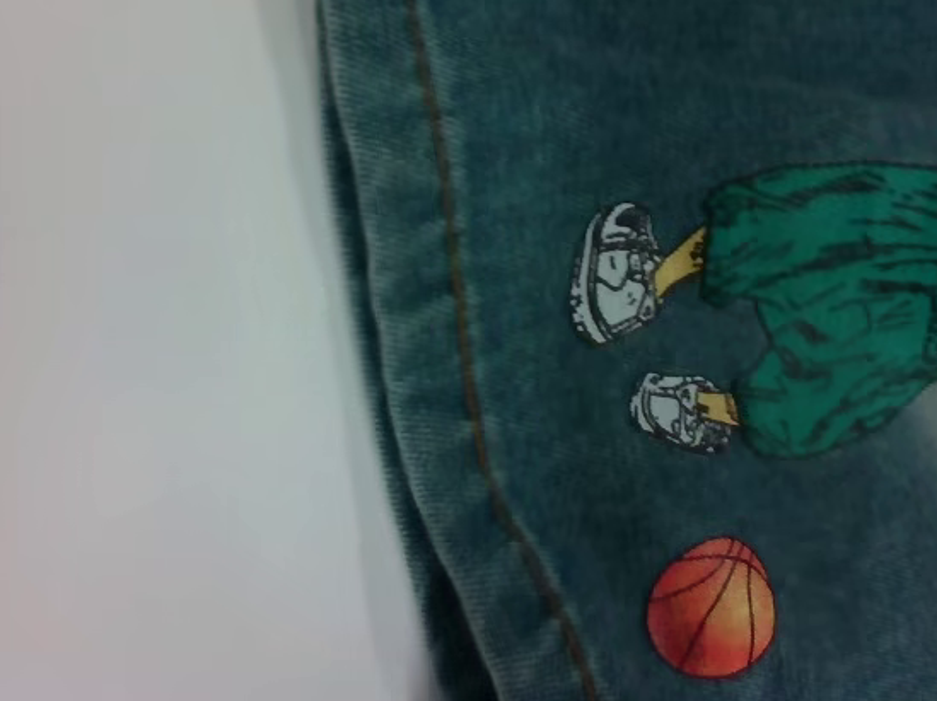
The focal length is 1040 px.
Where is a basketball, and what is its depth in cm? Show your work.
Position in the image: (712, 602)
Edges: (683, 554), (741, 670)
Size in pixels = √((741 - 683)² + (670 - 554)²) = 130 px
Actual size ≈ 2.6 cm
Distance from the camera = focal length · actual size / size in pixels = 1040 · 2.6 / 130 = 20.8 cm
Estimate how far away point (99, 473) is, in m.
0.16
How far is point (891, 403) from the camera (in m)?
0.22
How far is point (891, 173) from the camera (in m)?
0.20
